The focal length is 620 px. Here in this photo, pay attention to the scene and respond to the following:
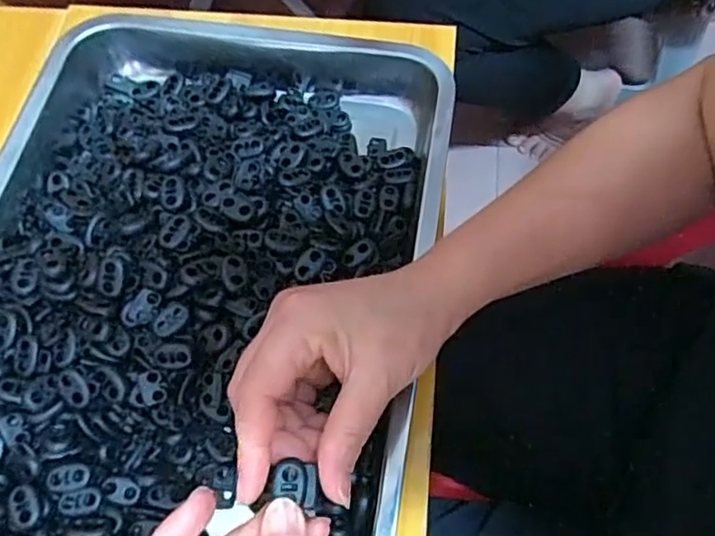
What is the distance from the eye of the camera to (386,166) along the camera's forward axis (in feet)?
1.337

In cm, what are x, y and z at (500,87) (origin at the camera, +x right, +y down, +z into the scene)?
(19.4, -24.2, 82.0)

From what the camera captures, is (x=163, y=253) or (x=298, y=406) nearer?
(x=298, y=406)

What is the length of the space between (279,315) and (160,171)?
0.164m

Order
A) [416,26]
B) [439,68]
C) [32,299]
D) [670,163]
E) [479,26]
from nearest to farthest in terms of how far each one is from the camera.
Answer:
[670,163], [32,299], [439,68], [416,26], [479,26]

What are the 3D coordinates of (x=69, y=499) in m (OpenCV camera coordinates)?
(-0.141, 0.115, 0.329)

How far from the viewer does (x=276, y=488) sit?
0.828 ft

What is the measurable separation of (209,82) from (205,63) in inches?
0.76

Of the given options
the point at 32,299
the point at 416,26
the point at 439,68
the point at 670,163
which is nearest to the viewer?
the point at 670,163

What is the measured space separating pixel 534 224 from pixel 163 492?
238 mm

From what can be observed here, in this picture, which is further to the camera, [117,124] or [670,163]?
[117,124]

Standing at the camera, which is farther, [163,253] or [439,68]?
[439,68]

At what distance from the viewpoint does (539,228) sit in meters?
0.313

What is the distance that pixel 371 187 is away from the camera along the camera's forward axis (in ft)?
1.297

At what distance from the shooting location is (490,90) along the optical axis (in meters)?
0.820

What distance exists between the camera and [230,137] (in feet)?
1.338

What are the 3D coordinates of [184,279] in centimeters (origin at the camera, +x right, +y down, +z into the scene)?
(-8.9, 0.6, 34.1)

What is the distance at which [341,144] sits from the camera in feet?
1.367

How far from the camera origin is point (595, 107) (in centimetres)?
95.7

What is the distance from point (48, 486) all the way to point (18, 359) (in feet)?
0.219

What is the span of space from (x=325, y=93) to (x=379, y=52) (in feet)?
0.163

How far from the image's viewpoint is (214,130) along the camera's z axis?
1.348ft

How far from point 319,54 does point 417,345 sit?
9.61 inches
